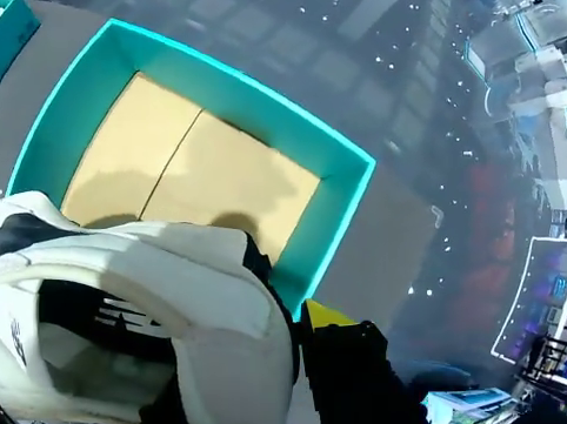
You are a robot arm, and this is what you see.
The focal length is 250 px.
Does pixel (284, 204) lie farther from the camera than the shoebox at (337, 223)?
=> yep
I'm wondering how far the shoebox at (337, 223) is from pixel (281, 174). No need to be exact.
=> 14 cm
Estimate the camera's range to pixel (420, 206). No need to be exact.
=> 44 cm
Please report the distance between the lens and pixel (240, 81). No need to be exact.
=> 22 cm
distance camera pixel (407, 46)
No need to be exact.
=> 45 cm
